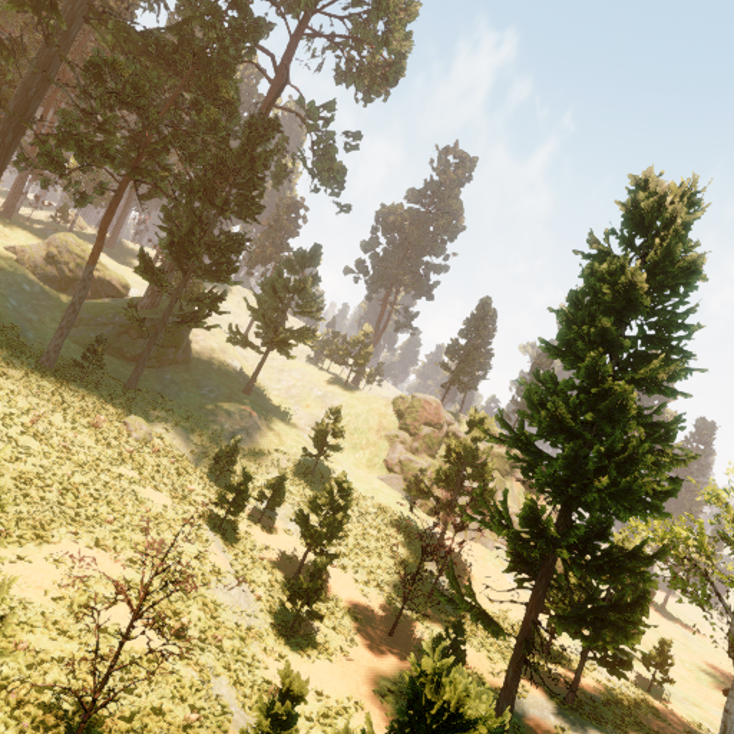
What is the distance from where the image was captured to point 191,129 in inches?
1366

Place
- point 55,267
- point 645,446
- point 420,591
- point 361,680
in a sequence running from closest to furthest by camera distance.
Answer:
point 645,446, point 361,680, point 420,591, point 55,267

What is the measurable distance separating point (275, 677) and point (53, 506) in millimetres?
11038

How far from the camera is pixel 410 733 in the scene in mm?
5788

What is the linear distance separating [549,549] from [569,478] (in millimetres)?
2811

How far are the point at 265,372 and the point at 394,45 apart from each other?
119 feet

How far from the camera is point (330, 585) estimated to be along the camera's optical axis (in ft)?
84.7

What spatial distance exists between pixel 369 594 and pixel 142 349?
27539mm

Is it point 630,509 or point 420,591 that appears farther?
point 420,591

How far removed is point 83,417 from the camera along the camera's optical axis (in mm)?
26183

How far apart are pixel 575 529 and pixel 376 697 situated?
1062cm

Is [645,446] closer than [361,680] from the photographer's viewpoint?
Yes

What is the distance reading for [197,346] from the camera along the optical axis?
49.6 meters

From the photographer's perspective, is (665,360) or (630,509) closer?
(630,509)

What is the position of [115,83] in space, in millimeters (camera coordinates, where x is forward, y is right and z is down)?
(32011, -17630, -19721)

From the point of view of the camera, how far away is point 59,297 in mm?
41172

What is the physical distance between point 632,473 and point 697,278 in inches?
343

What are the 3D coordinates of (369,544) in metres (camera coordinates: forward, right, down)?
(32.01, 0.11, 12.55)

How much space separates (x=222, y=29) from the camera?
32355 mm

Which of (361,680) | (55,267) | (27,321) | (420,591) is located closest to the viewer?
(361,680)

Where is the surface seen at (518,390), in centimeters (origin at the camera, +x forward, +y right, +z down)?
(7182, 2327, 382)

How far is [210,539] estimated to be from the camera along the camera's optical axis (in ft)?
71.5

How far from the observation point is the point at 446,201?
71.8 metres
